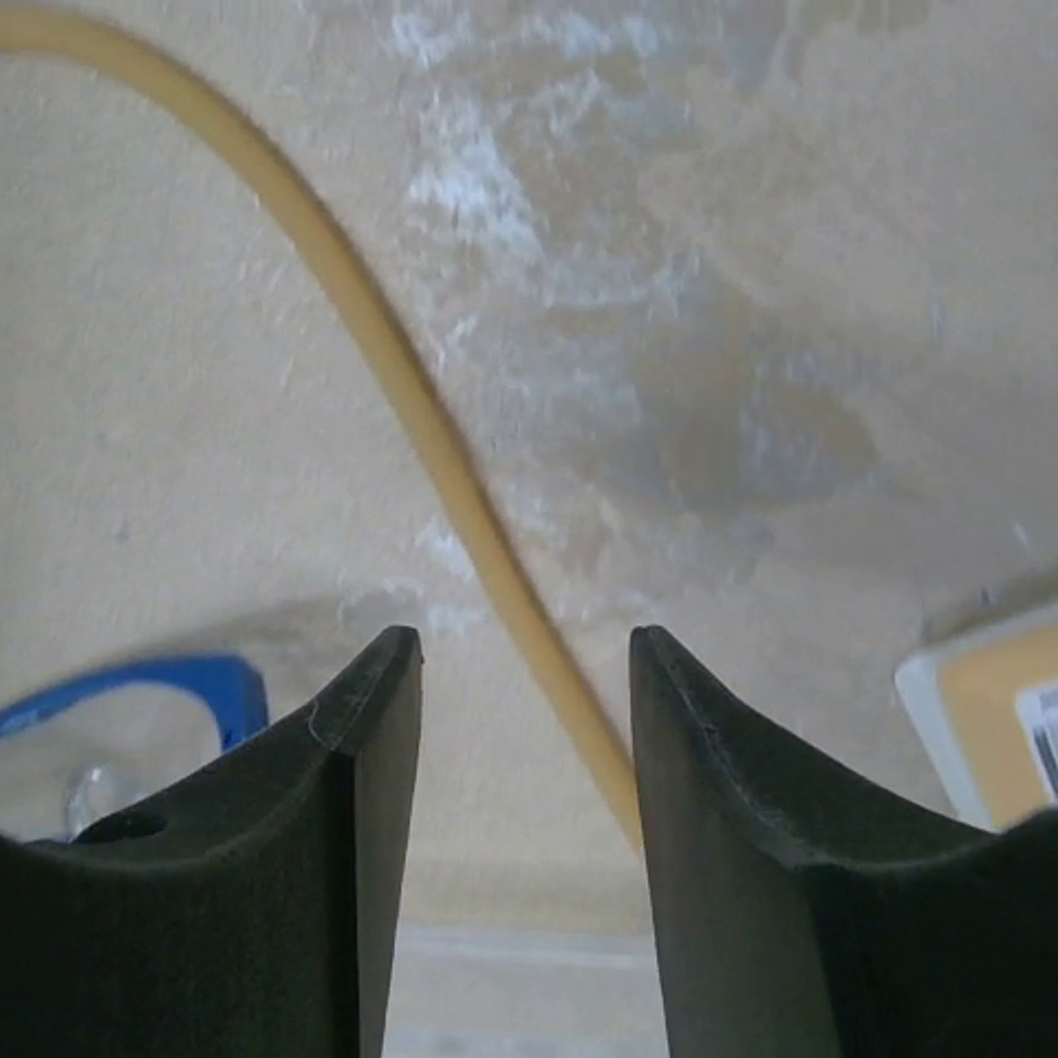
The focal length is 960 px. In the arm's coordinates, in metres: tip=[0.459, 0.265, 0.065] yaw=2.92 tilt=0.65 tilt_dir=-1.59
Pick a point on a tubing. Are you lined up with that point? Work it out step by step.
Tubing: pixel (278, 186)
Where the gripper would land, going straight down: (562, 556)
Gap right in the image ~ -0.053 m
Gap up in the image ~ 0.072 m
Image right, in the arm's axes = (cos(yaw), sin(yaw)) = (cos(2.92), sin(2.92)) = (-0.976, 0.220)
Image up, in the arm's axes = (-sin(yaw), cos(yaw)) = (-0.220, -0.976)
Move = gap right * image right + gap up * image up = -0.053 * (-0.976, 0.220) + 0.072 * (-0.220, -0.976) = (0.036, -0.082) m
Goal = tip + move = (0.459, 0.265) + (0.036, -0.082) = (0.495, 0.183) m
Distance to move = sqrt(0.036**2 + (-0.082)**2) = 0.090 m
Lined up (within 0.02 m)? 0.090 >= 0.02, so no
